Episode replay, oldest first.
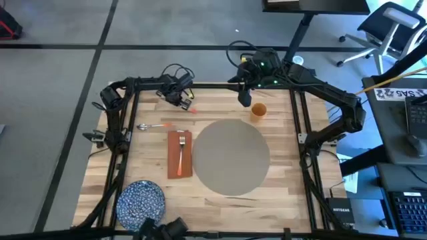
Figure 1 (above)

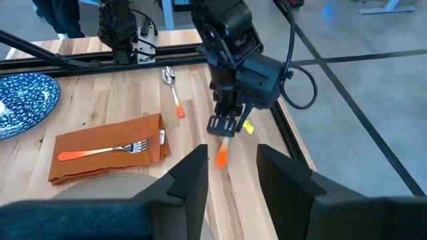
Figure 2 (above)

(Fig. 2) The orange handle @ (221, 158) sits 347 mm from the gripper's fingertips.
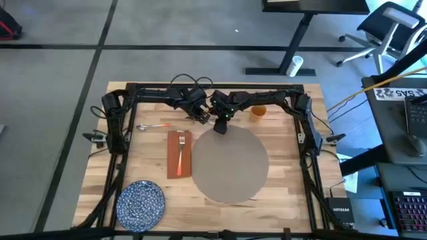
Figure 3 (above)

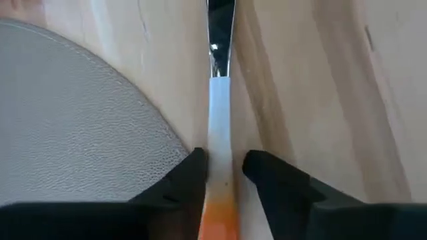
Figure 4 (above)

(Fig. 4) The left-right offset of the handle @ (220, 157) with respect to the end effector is 7 mm left.
